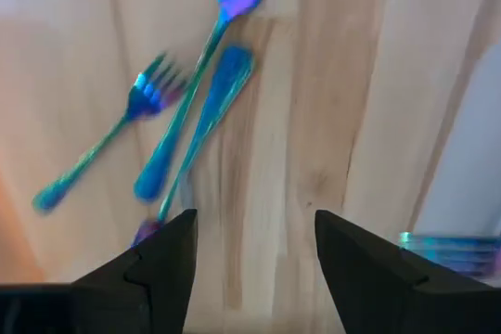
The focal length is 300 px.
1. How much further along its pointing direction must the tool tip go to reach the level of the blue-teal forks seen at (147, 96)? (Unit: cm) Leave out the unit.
9.7
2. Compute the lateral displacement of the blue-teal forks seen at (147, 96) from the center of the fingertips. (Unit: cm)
left by 6.3
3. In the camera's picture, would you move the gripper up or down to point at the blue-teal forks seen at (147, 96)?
up
